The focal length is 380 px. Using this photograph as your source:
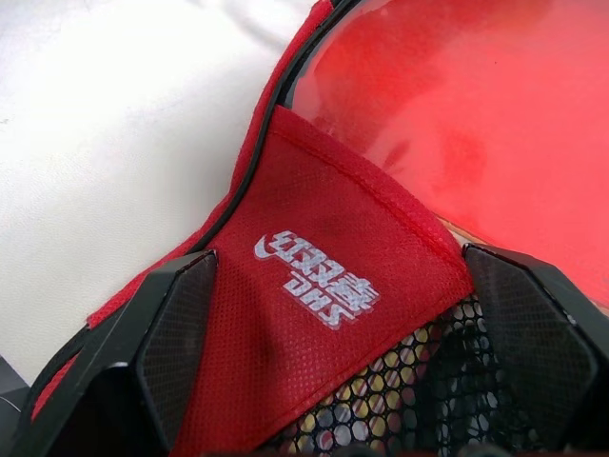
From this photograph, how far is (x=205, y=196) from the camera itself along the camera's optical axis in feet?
0.421

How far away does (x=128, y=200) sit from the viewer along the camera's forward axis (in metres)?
0.128

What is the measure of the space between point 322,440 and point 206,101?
0.122 metres

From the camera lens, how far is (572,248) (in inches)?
4.21

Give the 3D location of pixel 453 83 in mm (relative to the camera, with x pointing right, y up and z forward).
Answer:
(49, 46, 119)

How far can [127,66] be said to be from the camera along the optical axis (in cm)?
15.3

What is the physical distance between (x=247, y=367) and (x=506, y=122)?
103mm

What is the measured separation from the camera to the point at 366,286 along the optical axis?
0.308ft

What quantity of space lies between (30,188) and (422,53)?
141 mm

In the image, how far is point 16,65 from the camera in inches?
5.95

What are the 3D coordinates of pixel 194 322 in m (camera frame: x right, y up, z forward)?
(-0.023, -0.021, 0.083)

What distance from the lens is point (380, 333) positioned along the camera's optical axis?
88mm

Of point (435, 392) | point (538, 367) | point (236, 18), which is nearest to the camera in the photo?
point (538, 367)

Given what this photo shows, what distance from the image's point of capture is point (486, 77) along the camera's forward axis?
0.117 metres

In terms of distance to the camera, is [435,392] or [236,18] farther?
[236,18]

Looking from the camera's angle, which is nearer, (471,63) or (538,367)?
(538,367)

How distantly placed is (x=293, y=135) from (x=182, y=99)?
0.059 m

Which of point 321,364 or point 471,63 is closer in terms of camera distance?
point 321,364

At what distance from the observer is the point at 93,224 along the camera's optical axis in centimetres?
12.4

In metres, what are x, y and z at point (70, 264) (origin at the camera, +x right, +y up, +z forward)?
(-0.072, -0.011, 0.117)

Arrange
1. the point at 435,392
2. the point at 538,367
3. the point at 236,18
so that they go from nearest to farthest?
the point at 538,367 < the point at 435,392 < the point at 236,18

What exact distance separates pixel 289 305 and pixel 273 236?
2.1 cm

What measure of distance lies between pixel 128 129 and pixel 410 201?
106 millimetres
